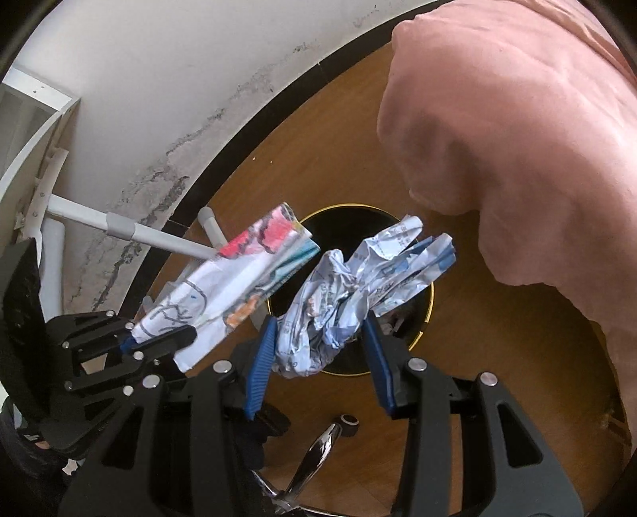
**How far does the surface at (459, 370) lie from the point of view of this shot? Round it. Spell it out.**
Forty-three centimetres.

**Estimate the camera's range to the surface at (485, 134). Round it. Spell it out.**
Fifteen centimetres.

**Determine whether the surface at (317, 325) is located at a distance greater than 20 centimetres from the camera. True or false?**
False.

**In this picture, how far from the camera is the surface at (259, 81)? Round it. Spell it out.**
Sixty-two centimetres.

